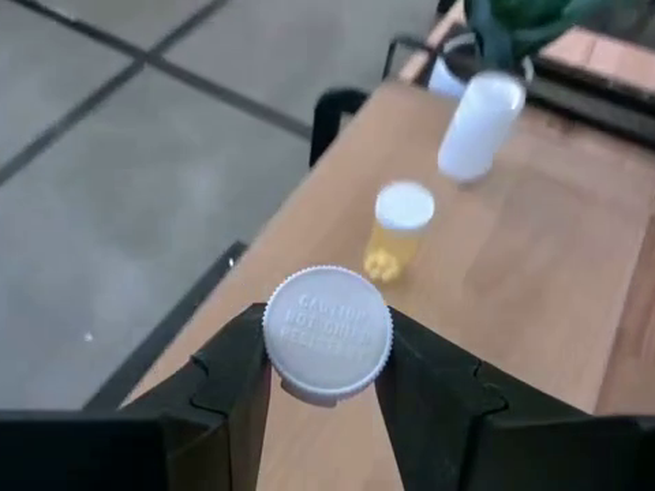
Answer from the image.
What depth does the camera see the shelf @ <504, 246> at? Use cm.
Estimated at 27.2 cm.
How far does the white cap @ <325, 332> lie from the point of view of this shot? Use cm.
The white cap @ <325, 332> sits about 8.8 cm away.
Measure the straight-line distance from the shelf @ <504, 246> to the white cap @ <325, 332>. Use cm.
Estimated: 21.2 cm.
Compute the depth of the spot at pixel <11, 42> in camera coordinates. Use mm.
About 1880 mm.
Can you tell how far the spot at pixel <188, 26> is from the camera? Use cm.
Roughly 201.1 cm from the viewpoint.
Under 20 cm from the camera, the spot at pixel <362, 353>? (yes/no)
Yes
